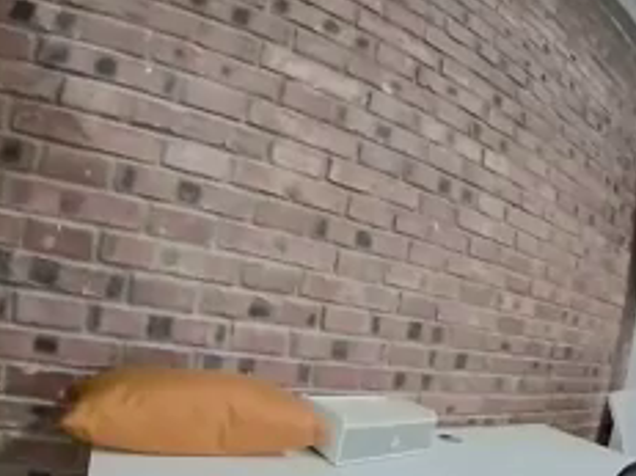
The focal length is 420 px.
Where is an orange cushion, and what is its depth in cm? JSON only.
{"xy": [130, 408], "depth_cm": 51.4}
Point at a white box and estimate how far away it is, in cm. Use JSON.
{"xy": [364, 427], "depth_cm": 69.5}
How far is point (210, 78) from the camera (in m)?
0.681
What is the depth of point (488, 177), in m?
1.056
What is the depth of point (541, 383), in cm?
128.2
